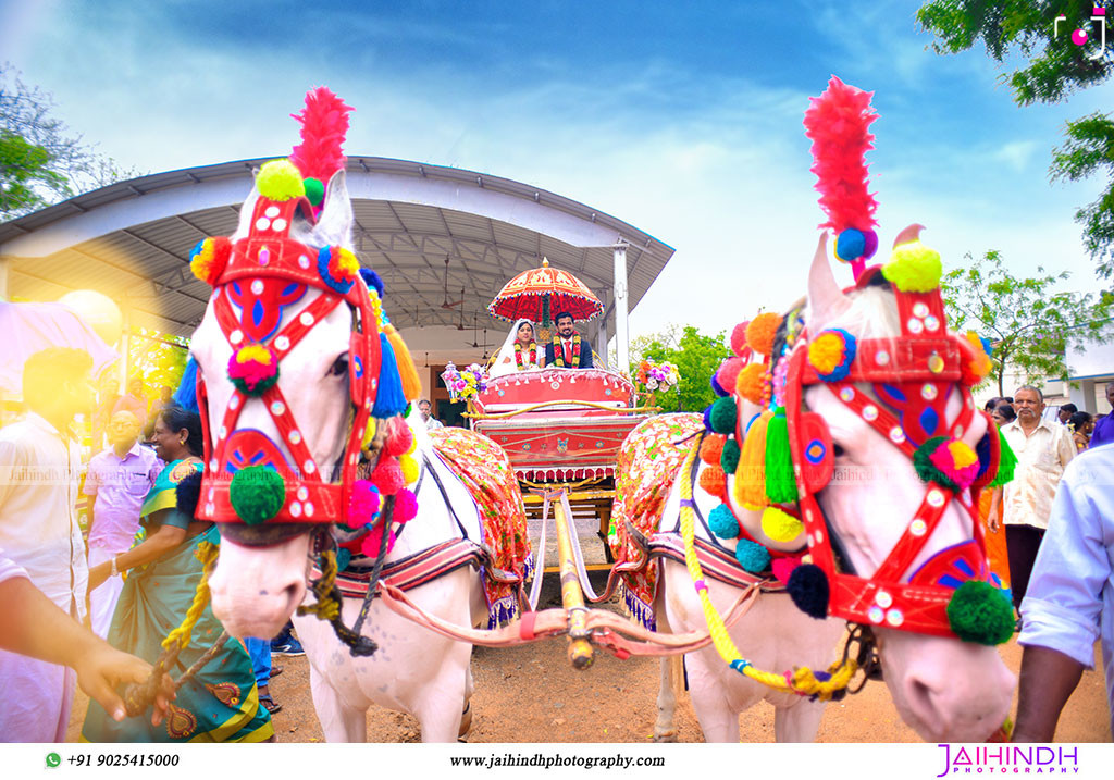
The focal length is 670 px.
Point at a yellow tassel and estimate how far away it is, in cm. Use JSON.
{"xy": [752, 465], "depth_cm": 130.2}
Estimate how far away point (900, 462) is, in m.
1.096
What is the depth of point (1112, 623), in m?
1.263
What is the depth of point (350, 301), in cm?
127.7
